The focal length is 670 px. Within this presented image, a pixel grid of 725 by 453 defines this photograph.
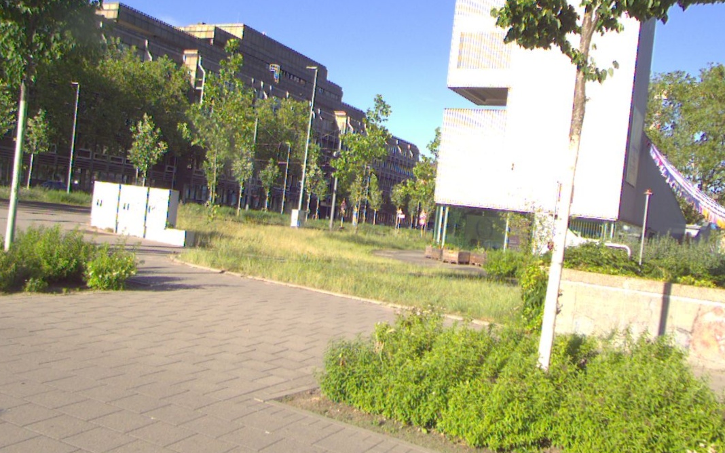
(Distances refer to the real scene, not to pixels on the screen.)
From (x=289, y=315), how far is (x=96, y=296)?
2.36 metres

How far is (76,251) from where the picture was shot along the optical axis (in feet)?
29.3

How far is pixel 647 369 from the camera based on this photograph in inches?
197

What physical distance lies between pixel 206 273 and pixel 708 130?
64.8 m

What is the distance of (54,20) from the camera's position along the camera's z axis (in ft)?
29.6

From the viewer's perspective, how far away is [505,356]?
597 centimetres

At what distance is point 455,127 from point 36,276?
29.2 meters

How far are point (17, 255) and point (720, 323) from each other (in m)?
8.50

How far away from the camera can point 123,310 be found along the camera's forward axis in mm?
7422

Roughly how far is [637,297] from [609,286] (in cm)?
35

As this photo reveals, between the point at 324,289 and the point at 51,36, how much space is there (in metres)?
5.33

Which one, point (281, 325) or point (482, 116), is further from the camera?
point (482, 116)

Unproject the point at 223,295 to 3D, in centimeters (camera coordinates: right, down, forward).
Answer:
(-193, 93, 935)

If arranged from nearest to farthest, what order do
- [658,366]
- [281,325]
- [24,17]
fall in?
[658,366]
[281,325]
[24,17]

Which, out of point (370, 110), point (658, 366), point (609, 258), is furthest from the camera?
point (370, 110)

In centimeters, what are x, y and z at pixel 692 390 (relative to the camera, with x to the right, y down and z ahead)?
(219, 104, 439)

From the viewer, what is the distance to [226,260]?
1282 centimetres

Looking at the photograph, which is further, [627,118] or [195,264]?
[627,118]

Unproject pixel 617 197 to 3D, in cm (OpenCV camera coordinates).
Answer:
(1194, -134, 3115)

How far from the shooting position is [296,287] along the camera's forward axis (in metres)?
11.1

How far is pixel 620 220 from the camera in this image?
3162 centimetres

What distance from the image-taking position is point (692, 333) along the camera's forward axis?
8106 millimetres

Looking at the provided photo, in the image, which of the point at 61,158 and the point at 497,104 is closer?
the point at 497,104
